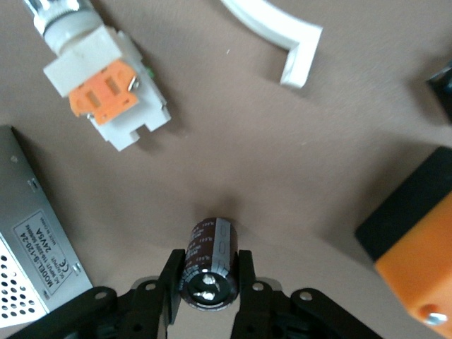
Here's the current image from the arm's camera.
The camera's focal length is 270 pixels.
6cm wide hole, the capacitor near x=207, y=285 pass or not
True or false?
True.

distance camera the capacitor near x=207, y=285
13.1cm.

